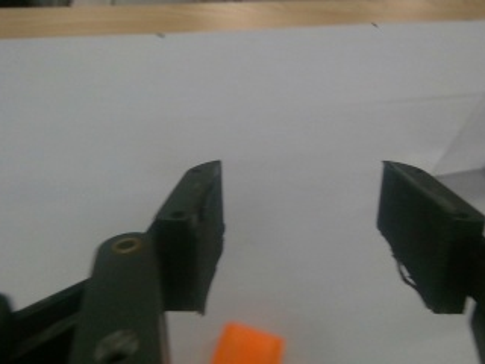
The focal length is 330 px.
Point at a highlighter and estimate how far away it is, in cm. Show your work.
Location: (250, 343)
Edges: (217, 343), (284, 343)
Apparent span = 284 - 217 = 67 px
Real span ≈ 2.5 cm
Depth = focal length * real span / apparent span = 330 * 2.5 / 67 = 12.3 cm
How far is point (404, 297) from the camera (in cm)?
15.3
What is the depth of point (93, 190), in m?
0.177
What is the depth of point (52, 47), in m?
0.256
